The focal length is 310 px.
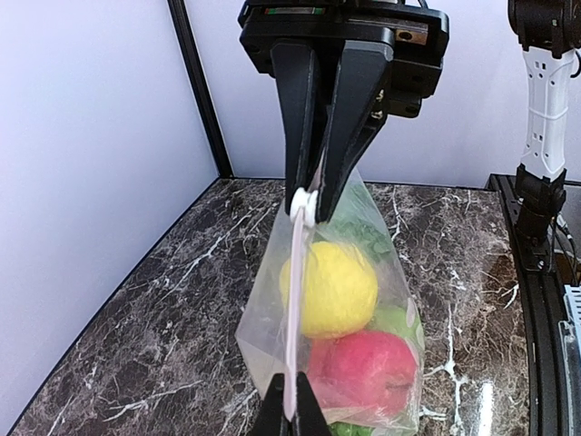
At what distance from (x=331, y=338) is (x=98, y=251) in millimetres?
521

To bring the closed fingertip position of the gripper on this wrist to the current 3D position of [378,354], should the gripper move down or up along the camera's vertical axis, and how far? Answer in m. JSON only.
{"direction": "down", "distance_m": 0.043}

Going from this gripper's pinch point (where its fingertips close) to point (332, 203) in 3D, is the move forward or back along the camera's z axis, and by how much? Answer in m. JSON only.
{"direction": "forward", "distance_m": 0.039}

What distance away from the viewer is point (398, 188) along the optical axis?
64.8 centimetres

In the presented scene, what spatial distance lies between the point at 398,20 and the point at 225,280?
19.11 inches

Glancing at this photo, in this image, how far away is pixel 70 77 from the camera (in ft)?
1.45

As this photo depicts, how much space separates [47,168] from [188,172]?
389mm

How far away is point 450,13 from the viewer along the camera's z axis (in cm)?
46.1

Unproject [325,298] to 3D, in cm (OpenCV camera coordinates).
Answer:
(2.9, 5.4, 20.7)

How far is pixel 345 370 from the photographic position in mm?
199

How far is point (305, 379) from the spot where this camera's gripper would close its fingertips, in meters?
0.01

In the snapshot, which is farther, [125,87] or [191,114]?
[191,114]

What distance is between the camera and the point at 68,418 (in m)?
0.33

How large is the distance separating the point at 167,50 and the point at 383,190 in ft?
2.01

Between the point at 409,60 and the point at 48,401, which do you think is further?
the point at 48,401

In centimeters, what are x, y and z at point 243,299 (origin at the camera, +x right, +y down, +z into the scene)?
(-6.3, 12.8, 48.7)

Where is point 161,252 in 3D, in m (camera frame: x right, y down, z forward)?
(-0.259, 0.072, 0.629)

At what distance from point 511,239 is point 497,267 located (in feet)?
0.27

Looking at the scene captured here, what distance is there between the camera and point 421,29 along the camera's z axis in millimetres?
110

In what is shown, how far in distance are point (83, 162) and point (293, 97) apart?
53.7cm

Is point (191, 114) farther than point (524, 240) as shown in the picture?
Yes

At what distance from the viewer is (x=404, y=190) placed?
2.101 feet

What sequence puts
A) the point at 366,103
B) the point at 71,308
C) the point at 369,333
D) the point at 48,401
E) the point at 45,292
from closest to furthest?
the point at 366,103 → the point at 369,333 → the point at 48,401 → the point at 45,292 → the point at 71,308

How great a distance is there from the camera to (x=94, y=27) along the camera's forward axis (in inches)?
18.16

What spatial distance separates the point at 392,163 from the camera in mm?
722

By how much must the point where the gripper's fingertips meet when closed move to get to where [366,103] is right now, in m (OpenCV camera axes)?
(0.031, -0.100, 0.023)

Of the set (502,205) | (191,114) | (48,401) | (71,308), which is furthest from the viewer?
(191,114)
